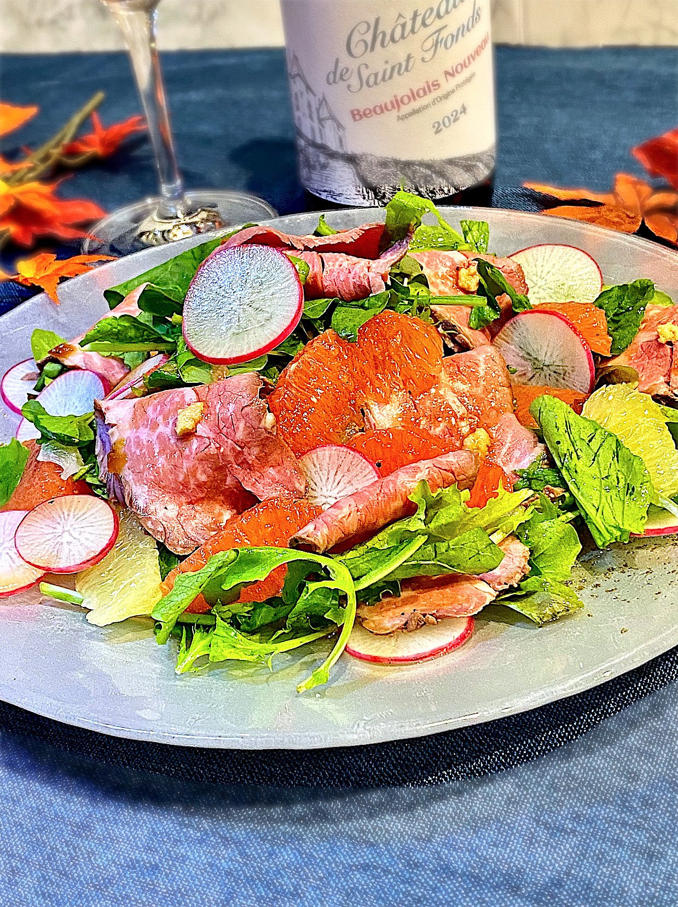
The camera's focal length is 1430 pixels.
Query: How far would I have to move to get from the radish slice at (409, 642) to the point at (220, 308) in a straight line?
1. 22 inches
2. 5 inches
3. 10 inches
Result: 2. 5 inches
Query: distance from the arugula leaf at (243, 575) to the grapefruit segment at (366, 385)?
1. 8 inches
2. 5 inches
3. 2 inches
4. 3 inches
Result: 4. 3 inches
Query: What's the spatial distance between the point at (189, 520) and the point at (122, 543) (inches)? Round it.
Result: 1 inch.
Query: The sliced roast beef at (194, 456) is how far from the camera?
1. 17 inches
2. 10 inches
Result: 1. 17 inches
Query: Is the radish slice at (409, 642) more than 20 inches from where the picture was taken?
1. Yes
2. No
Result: 2. No
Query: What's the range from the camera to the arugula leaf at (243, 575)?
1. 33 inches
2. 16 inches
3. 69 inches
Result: 2. 16 inches
